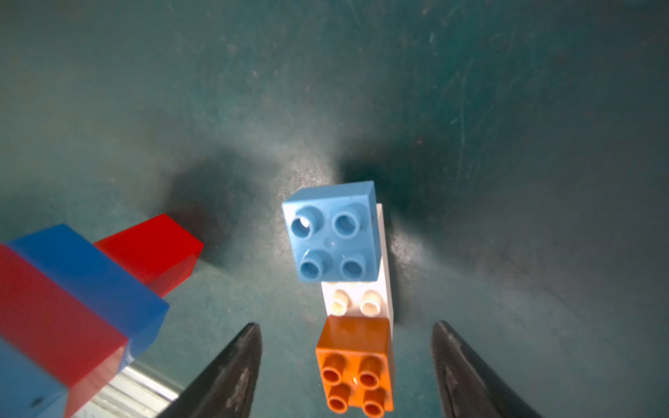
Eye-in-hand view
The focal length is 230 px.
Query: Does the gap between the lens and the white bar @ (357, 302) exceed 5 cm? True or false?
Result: True.
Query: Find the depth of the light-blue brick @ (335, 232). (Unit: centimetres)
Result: About 8.3 cm.
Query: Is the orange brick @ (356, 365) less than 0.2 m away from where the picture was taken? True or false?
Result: True.
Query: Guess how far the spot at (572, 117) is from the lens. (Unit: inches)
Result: About 3.6 in.
